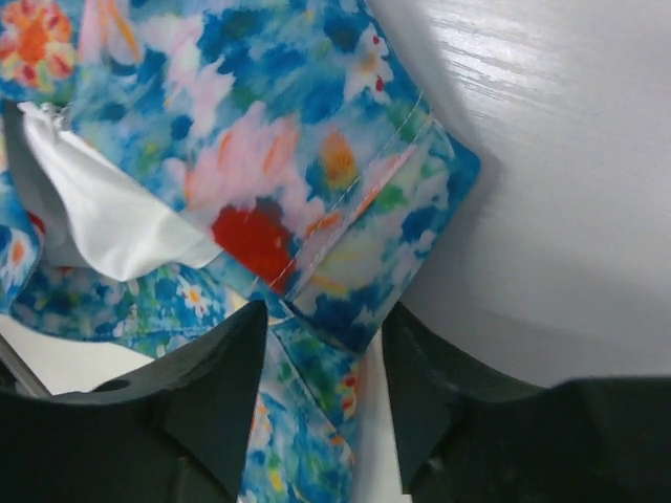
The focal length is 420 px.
Input: Along the viewing direction, how far away is the surface at column 17, row 139? [meters] No need to be exact.
Output: About 0.16m
Input: Please estimate how far the surface at column 49, row 311 lies from the surface at column 17, row 139. [meters] No need to be exact.
Output: About 0.08m
Input: Give me the direct distance from the surface at column 202, row 48 to the surface at column 646, row 63. [meters] No need to be exact.
Output: About 0.11m
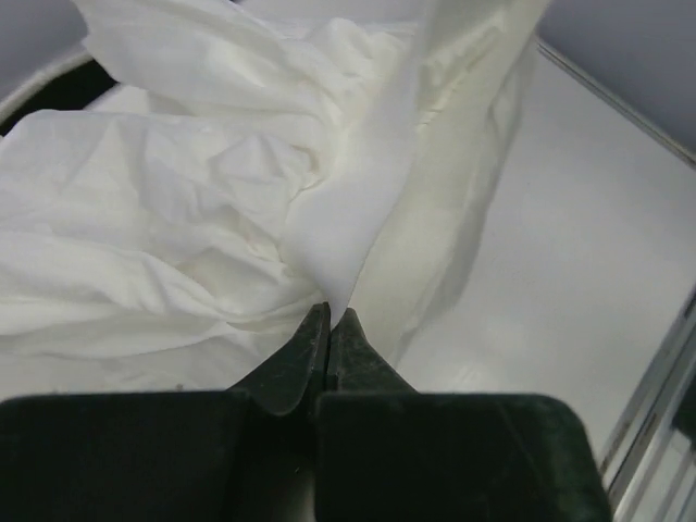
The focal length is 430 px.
Input: Along the viewing direction, how far away is the surface at column 284, row 373? [meters] No need to be exact.
Output: About 0.09m
Input: Please estimate how far the surface at column 501, row 307 lies from the surface at column 489, row 237. [meters] No need to be exact.
Output: About 0.09m
Input: Give me the direct distance from the surface at column 284, row 373 to the surface at column 594, row 52. [meters] No need to be exact.
Output: About 0.72m
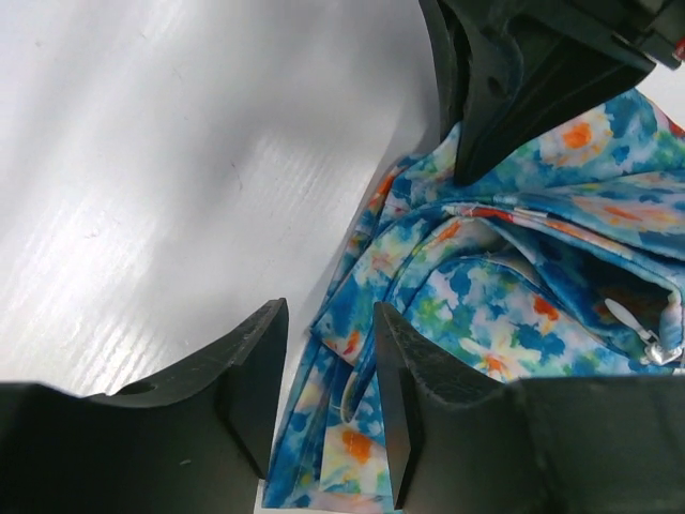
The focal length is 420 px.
Input: Along the viewing direction, how far away is the surface at column 541, row 300? [meters] No need to be exact.
Output: About 0.20m
Input: Please estimate how far the surface at column 541, row 300 lies from the surface at column 228, row 123. [meters] No need to be exact.
Output: About 0.16m
Input: Give me the direct distance from the surface at column 350, row 194 to the surface at column 462, row 388. [meters] No need to be exact.
Output: About 0.12m
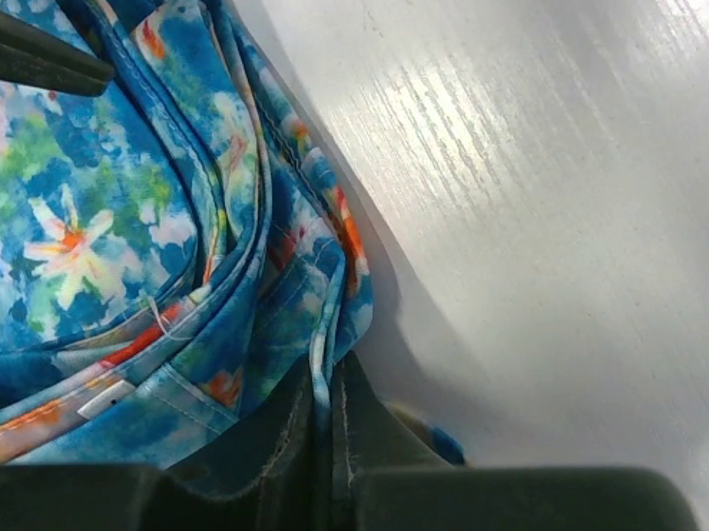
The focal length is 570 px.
Input: Along the viewing direction, how far away is the surface at column 530, row 225? [meters] No need to be exact.
Output: About 0.11m
Input: Please estimate how far the surface at column 688, row 441 lies from the surface at column 530, row 225. [meters] No need to be exact.
Output: About 0.05m
Input: Give me the direct distance from the surface at column 420, row 161 to the surface at column 56, row 493. [meters] No need to be exact.
Output: About 0.10m
